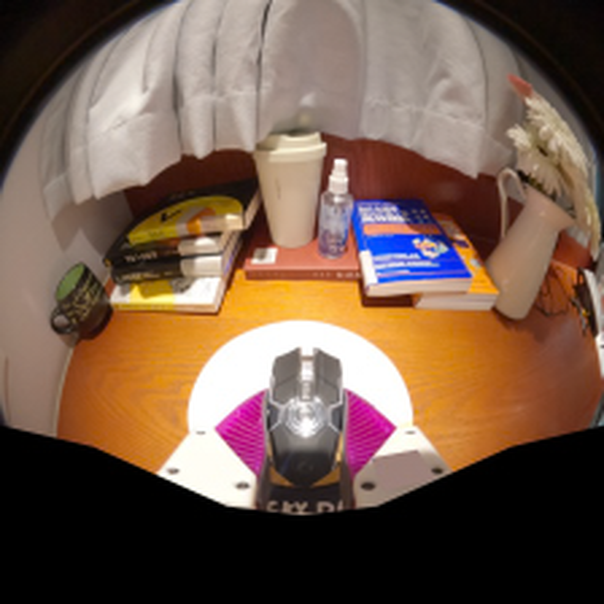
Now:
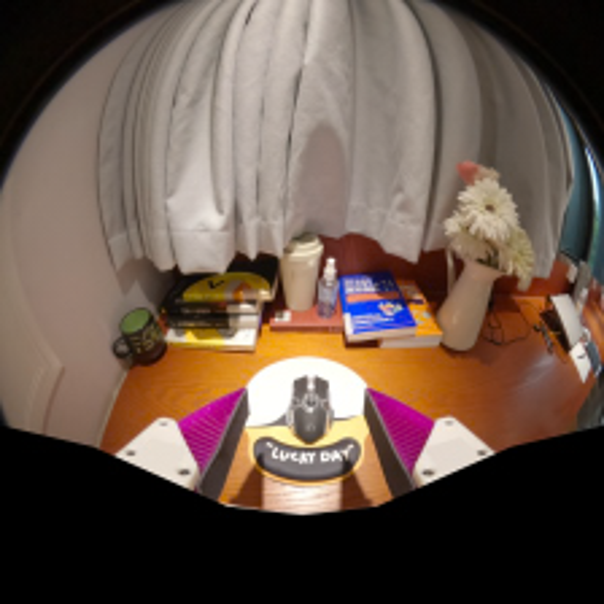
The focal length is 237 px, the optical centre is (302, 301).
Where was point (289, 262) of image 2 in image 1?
[271, 165]
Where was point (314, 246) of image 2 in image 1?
[311, 141]
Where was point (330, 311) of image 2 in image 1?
[339, 247]
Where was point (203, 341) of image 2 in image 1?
[150, 299]
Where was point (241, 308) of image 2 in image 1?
[198, 245]
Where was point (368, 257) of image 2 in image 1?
[391, 178]
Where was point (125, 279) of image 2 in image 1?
[64, 230]
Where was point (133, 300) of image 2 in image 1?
[75, 256]
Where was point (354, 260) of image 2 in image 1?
[372, 180]
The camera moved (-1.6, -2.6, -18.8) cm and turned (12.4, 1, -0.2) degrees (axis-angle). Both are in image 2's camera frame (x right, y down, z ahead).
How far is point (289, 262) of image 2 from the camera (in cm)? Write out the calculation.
Same point in image 1: (271, 165)
Lens distortion: too large to triangulate
Depth ≈ 45.4 cm
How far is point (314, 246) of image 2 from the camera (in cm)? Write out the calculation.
Same point in image 1: (311, 141)
Lens distortion: too large to triangulate
Depth ≈ 45.0 cm
